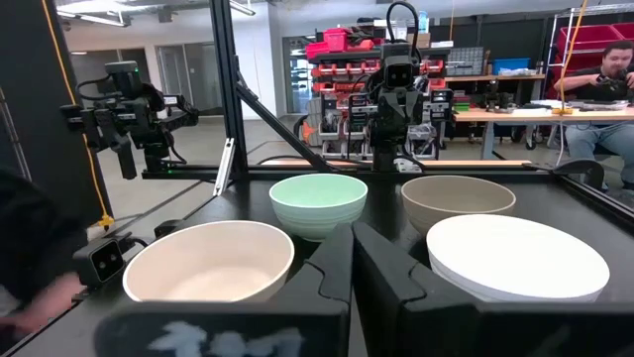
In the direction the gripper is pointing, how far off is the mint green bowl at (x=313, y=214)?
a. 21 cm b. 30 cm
b
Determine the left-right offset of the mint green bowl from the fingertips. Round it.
2 cm left
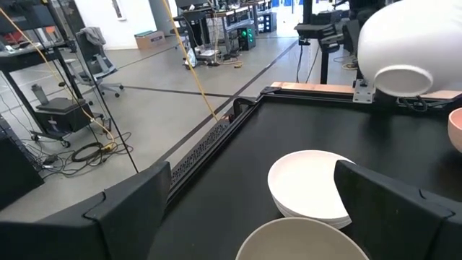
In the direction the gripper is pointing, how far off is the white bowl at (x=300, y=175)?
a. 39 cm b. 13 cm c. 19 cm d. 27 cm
d
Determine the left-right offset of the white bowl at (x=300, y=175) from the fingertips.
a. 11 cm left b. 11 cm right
b
